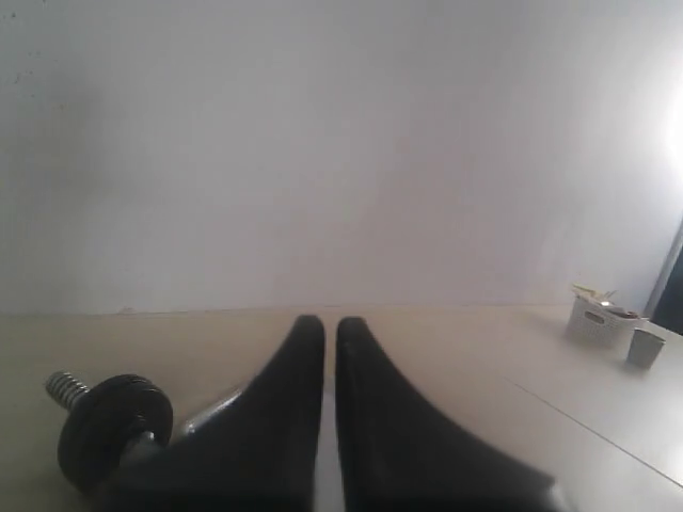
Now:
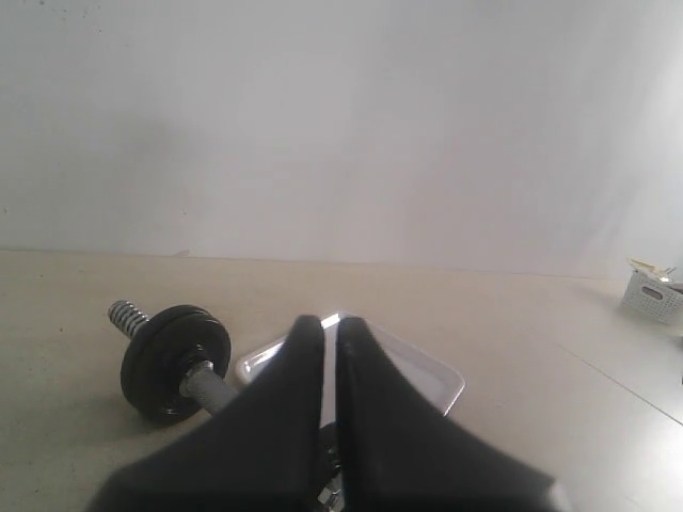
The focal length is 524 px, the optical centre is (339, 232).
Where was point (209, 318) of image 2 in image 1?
[150, 387]
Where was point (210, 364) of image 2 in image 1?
[151, 434]
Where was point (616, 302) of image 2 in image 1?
[562, 328]
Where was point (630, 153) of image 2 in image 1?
[562, 186]
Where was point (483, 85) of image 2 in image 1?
[420, 131]
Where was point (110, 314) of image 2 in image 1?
[47, 386]
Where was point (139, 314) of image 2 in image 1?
[77, 385]
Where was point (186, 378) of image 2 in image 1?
[126, 450]
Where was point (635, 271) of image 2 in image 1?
[577, 297]
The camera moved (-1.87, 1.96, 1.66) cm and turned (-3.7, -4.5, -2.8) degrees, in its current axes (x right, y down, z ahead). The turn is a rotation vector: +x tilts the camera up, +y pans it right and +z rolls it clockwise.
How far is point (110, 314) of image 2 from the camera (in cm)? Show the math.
In image 1: (47, 386)
Lens distortion: small
Without the rotation = (47, 386) rotated by (3.7, 4.5, 2.8) degrees = (97, 332)
Parallax in y = 332 - 314 = 18 px
Pixels from centre = 332 - 232 = 100 px
Depth = (focal length · move down - pixels from centre · move ahead) / parallax = (524 · 1.96 - 100 · 1.66) / 18 = (1027.04 - 166) / 18 = 861.04 / 18 = 47.8 cm
